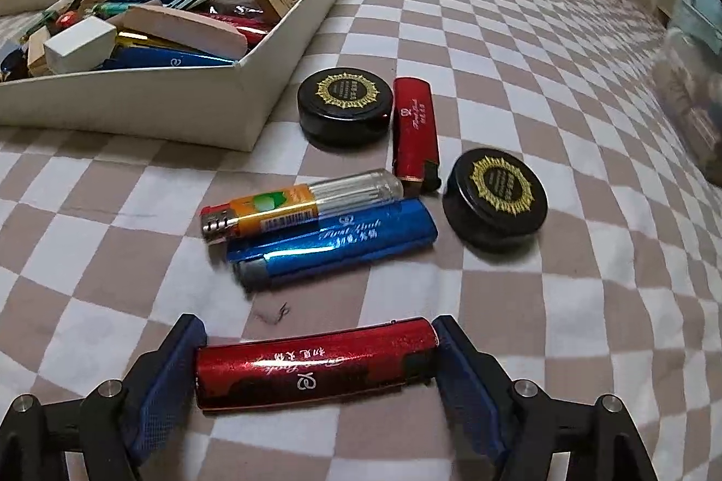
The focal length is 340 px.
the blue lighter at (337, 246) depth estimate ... 4.8 inches.
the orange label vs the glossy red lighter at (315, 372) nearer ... The glossy red lighter.
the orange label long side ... 1.1 inches.
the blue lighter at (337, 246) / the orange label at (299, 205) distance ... 0.8 inches.
